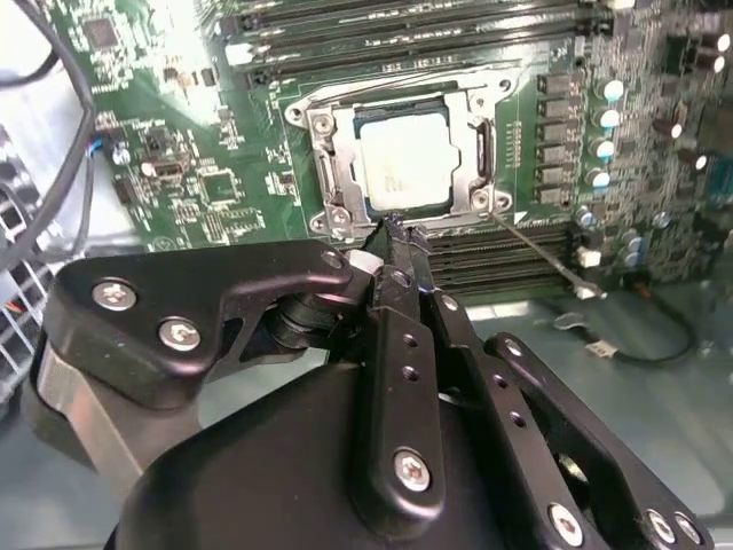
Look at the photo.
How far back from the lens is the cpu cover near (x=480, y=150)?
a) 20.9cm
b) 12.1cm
a) 20.9cm
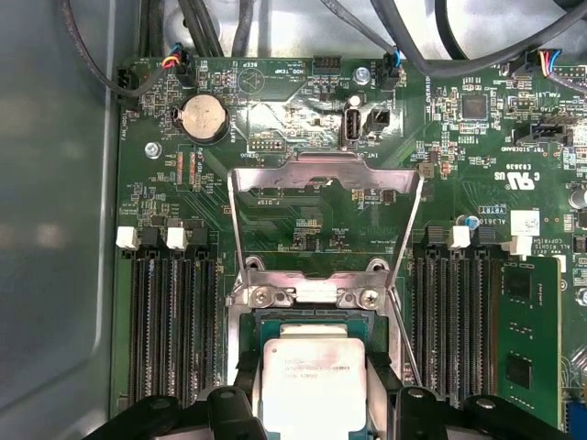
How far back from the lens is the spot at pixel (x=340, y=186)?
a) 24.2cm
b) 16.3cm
b) 16.3cm
